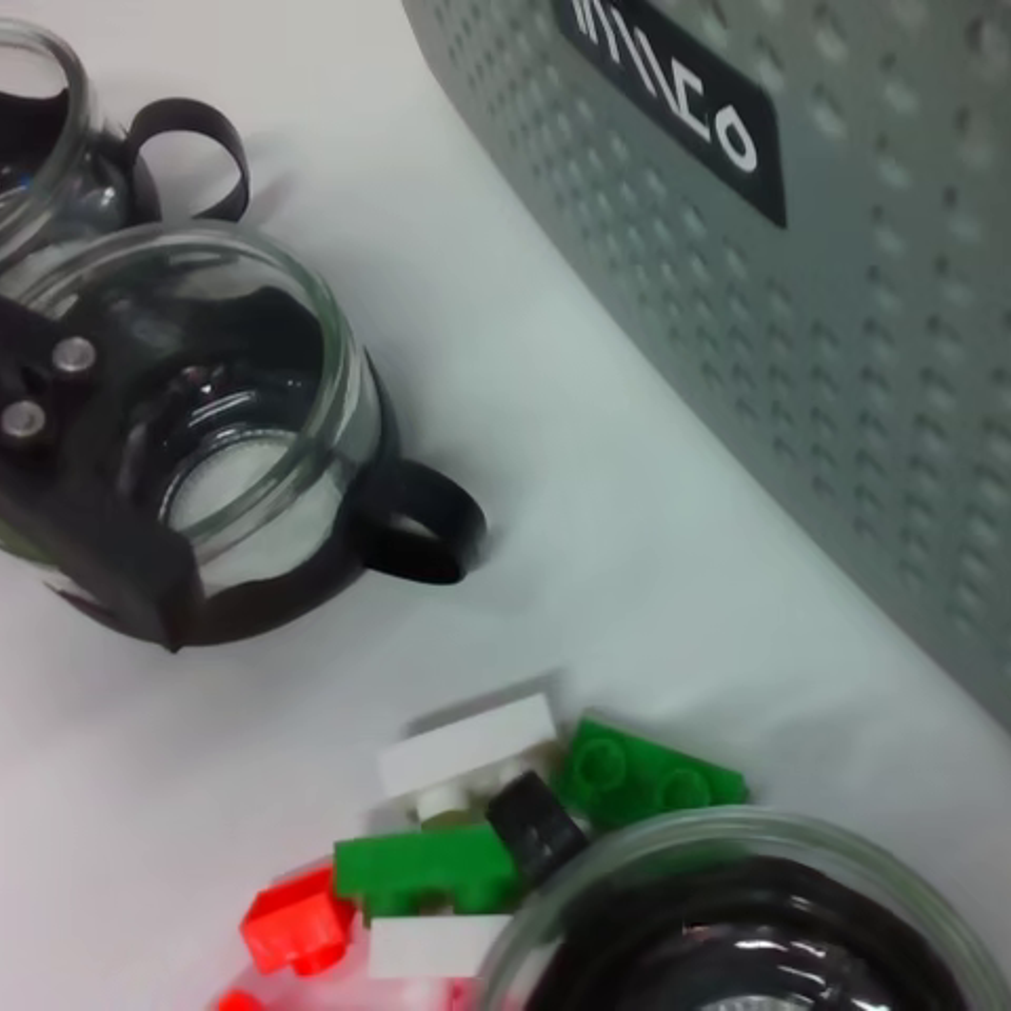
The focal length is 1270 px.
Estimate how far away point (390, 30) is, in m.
0.333
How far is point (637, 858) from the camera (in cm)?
19.1
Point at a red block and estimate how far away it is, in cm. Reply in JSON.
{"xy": [298, 925], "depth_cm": 21.4}
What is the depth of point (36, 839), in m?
0.240
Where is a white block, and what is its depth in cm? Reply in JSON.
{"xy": [447, 767], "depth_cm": 22.2}
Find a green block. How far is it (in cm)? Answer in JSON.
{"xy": [409, 873], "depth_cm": 21.5}
